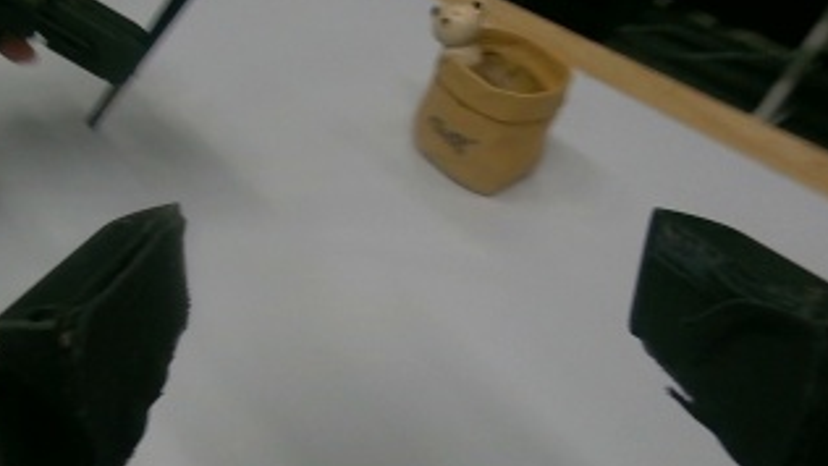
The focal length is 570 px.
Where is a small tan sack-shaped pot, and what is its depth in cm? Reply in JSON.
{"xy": [491, 103], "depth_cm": 31.4}
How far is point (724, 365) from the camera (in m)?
0.073
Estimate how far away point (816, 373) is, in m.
0.061
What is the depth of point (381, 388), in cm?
26.4
